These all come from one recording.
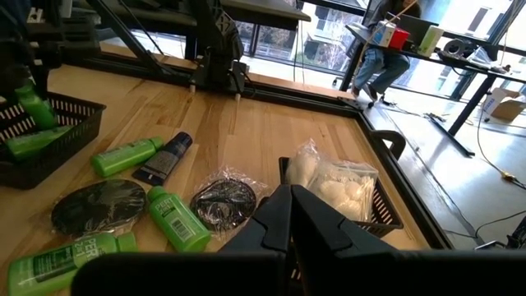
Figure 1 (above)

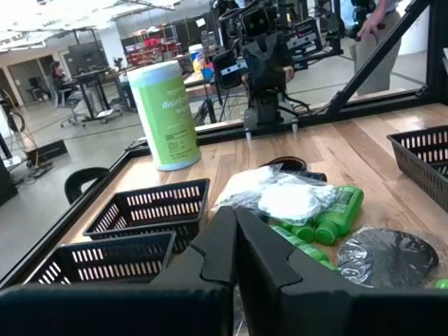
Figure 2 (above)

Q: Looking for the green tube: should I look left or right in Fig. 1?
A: Left.
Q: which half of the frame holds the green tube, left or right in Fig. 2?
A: Right.
